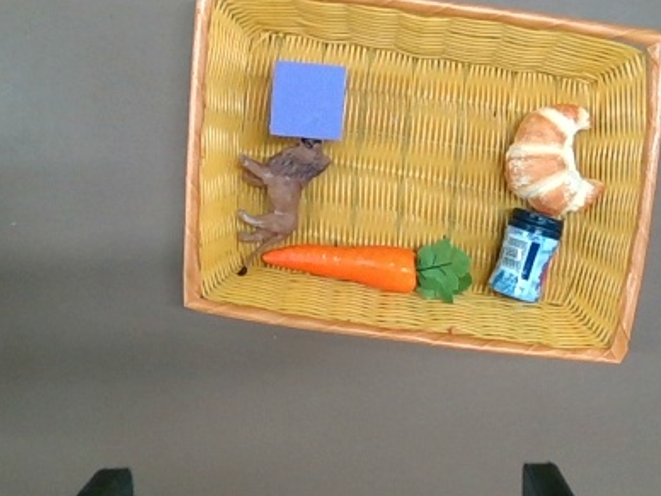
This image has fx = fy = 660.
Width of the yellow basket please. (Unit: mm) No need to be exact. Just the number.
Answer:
393
